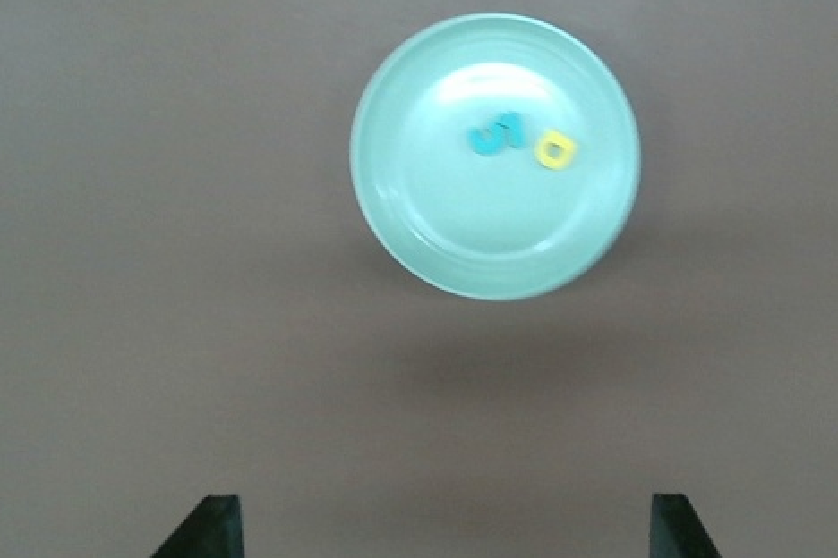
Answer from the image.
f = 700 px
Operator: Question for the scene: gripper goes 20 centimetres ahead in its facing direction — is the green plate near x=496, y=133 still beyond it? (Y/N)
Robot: Y.
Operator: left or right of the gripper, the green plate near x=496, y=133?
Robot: Right.
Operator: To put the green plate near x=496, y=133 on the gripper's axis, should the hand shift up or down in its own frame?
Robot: Up.
